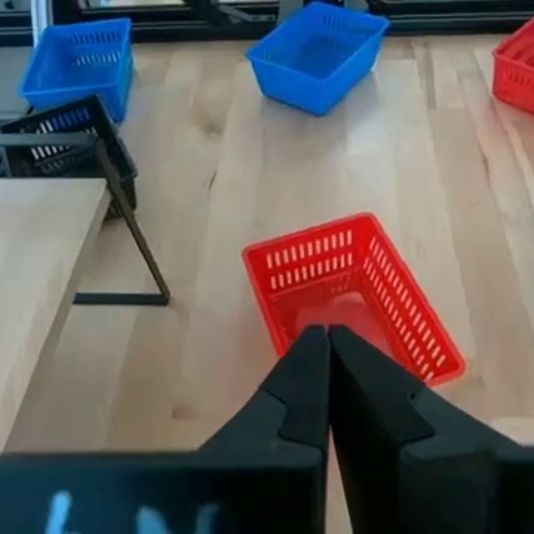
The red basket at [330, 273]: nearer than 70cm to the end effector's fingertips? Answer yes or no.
yes
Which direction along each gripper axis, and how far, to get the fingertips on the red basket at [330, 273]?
right by 3.0cm; down by 10.2cm; forward by 29.9cm
